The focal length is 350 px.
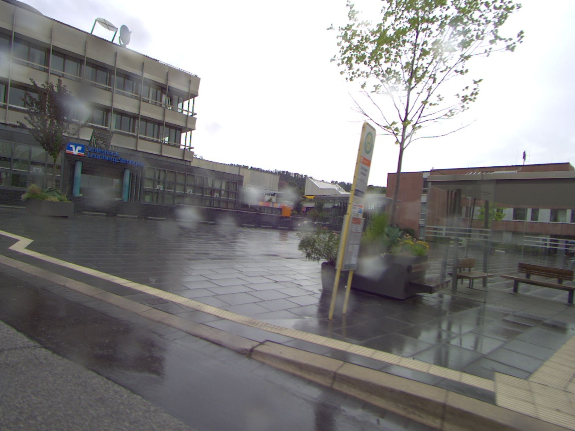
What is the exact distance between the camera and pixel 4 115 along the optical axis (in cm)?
2634

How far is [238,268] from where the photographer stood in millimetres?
9058

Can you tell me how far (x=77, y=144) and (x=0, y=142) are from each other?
709cm

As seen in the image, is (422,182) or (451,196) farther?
(422,182)

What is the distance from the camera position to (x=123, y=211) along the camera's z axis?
2298 cm

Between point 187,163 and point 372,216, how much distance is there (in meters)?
31.8

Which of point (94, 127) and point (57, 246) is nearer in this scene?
point (57, 246)

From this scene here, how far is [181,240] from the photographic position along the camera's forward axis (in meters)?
14.4

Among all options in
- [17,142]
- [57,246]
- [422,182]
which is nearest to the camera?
[57,246]

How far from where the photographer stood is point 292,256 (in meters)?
13.0

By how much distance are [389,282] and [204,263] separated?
4.76 meters

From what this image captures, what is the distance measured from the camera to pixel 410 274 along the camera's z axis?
24.4 ft

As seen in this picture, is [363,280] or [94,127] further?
[94,127]

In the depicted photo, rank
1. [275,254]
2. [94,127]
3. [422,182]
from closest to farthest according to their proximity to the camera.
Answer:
[275,254], [94,127], [422,182]

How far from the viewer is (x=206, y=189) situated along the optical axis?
34752 mm

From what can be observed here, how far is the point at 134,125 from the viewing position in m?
34.4

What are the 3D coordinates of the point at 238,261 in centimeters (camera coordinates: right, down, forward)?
(-146, 132, 1046)

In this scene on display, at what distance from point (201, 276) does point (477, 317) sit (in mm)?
5514

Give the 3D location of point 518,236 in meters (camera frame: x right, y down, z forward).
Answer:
(31.23, 2.83, 49.42)

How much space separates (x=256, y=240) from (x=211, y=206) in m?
17.8

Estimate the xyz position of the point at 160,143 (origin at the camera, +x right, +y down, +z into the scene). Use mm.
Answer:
(-13101, -7152, 36270)

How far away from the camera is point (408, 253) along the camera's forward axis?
24.6 ft

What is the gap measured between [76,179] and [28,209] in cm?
1125
